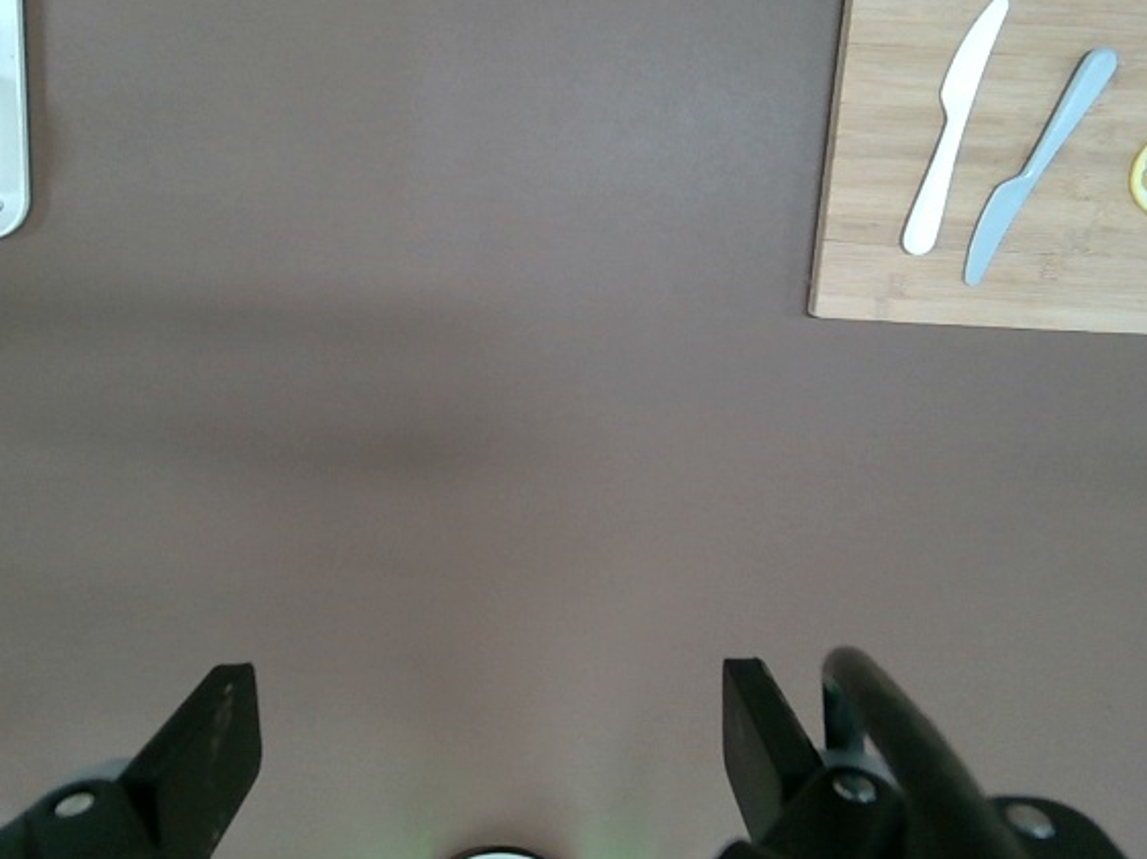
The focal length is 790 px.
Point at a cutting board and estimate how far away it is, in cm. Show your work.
Pixel: (1082, 260)
Edge pixels: (829, 138), (1134, 154)
Size in the image = sqrt((1134 - 829)^2 + (154 - 138)^2) = 305 px
Physical size ≈ 21.4 cm
Depth = focal length * physical size / size in the image = 790 * 21.4 / 305 = 55.4 cm
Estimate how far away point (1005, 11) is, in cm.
52.4
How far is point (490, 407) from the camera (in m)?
0.593
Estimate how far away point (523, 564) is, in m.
0.621
